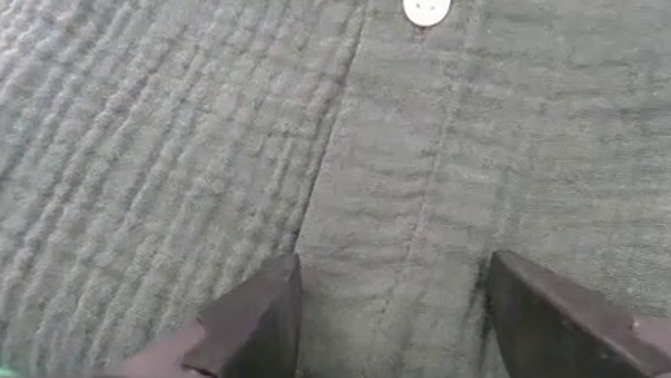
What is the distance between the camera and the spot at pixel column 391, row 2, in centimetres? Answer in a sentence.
The spot at pixel column 391, row 2 is at a depth of 12.0 centimetres.
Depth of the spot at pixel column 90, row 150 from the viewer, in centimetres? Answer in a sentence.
Along the camera's viewing axis, the spot at pixel column 90, row 150 is 10.9 centimetres out.
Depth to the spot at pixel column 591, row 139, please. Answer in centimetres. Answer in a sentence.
Along the camera's viewing axis, the spot at pixel column 591, row 139 is 11.0 centimetres out.
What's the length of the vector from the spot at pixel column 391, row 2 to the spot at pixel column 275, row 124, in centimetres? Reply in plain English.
Straight-line distance, the spot at pixel column 391, row 2 to the spot at pixel column 275, row 124: 4.1 centimetres.
